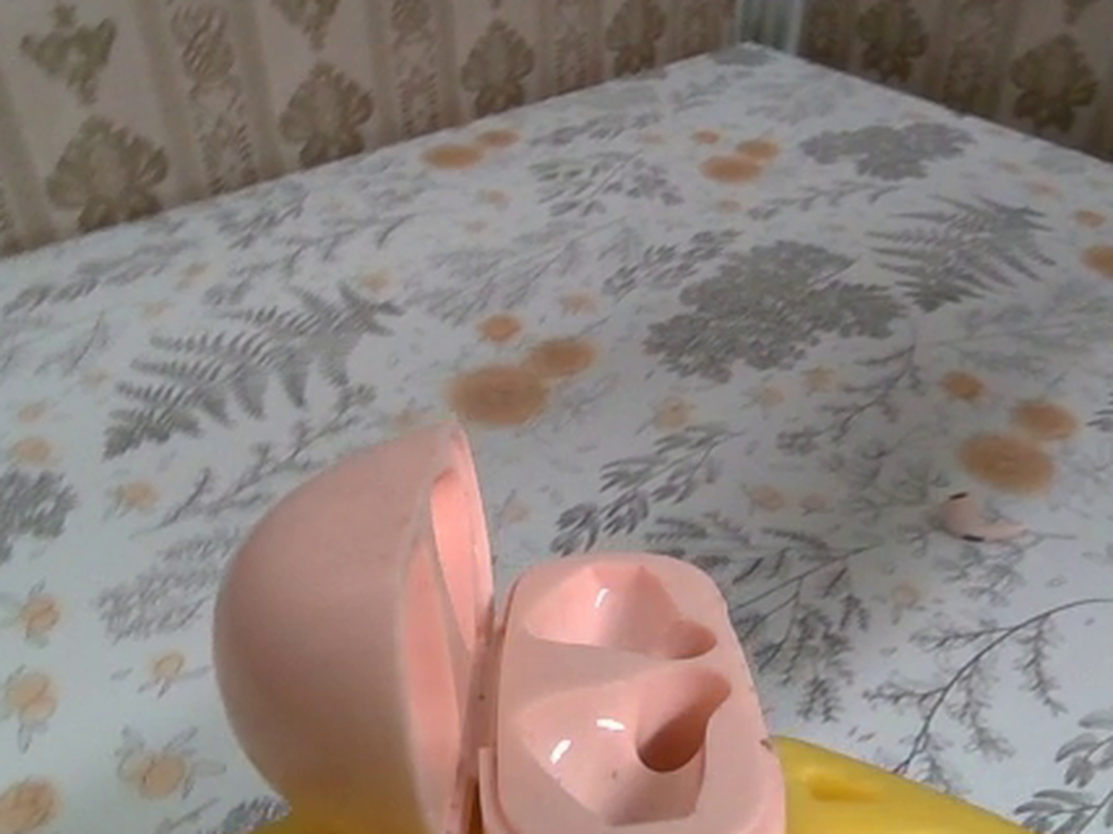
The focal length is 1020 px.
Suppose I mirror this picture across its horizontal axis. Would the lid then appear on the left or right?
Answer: Left.
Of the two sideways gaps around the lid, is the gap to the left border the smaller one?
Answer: Yes.
